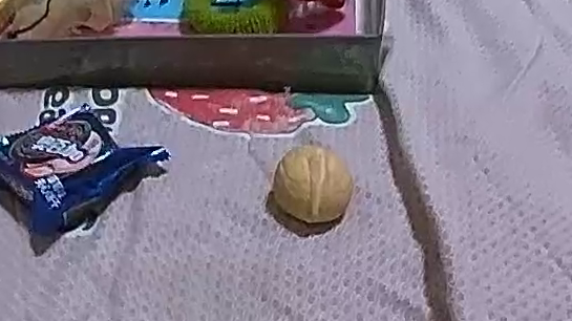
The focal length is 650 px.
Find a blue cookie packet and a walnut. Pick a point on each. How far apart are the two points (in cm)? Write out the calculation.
Blue cookie packet: at (64, 169), depth ~ 26.3 cm
Walnut: at (313, 190), depth ~ 25.4 cm
Gap across the image ~ 10.8 cm
Depth gap = 26.3 - 25.4 = 0.9 cm
Straight-line distance = sqrt(gap across the image**2 + depth gap**2) = sqrt(10.8**2 + 0.9**2) = 10.8 cm
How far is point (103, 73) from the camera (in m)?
0.344
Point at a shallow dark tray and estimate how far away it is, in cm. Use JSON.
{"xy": [143, 64], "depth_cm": 33.9}
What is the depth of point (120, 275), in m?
0.244
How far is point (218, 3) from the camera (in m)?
0.402
